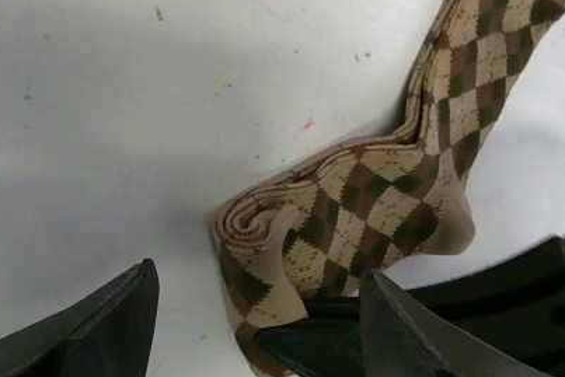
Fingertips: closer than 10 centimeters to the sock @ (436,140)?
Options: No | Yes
No
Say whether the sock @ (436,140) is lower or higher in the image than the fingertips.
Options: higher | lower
higher
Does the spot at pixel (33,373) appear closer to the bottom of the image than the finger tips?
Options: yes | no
yes
